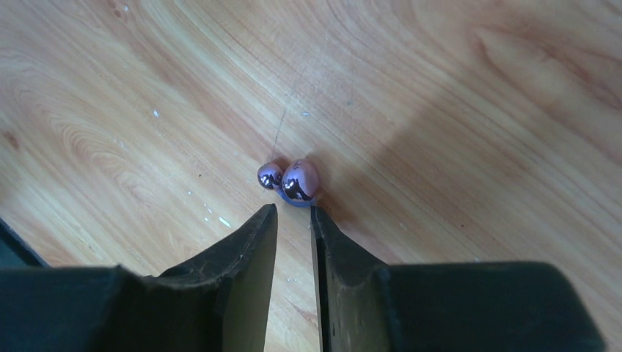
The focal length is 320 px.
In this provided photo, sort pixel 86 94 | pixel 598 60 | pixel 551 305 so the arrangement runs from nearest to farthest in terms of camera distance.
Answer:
1. pixel 551 305
2. pixel 598 60
3. pixel 86 94

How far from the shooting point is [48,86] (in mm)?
200

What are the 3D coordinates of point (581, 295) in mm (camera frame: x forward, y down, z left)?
(117, 46, -102)

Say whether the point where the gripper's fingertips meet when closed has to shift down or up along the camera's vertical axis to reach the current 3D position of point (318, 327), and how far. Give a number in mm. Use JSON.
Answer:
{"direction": "down", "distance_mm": 70}

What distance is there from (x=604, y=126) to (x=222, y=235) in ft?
0.570

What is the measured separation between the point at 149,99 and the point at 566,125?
0.183 meters

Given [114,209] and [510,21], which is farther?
[114,209]

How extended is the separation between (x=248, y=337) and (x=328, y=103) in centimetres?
8.9

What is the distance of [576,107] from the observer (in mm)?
97

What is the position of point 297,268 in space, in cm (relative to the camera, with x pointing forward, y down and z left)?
(17.0, 5.1, 0.6)

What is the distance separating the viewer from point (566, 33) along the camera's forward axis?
0.301 feet

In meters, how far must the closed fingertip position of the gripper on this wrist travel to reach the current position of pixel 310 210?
0.008

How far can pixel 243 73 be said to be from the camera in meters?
0.140

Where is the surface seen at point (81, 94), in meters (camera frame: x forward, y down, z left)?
(0.189, -0.048, 0.137)

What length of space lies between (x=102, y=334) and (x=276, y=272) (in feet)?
0.488

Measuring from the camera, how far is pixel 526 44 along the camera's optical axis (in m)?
0.096

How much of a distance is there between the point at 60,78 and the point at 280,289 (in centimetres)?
18.6

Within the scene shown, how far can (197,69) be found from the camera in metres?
0.148

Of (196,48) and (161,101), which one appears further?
(161,101)

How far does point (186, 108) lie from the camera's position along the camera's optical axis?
0.160 meters

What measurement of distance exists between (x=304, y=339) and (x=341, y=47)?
0.539 feet

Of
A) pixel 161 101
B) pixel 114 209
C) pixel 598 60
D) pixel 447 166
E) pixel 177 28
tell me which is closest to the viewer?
pixel 598 60

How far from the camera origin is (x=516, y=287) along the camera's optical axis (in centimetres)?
3.2

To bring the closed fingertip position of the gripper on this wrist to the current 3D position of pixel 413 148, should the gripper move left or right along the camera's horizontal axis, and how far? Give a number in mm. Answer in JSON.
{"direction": "right", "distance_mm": 47}

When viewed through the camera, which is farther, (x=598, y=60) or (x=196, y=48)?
(x=196, y=48)

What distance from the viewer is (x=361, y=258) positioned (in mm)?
81

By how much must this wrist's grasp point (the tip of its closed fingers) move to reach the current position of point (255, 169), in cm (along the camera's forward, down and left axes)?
(0.7, -2.0, 2.0)
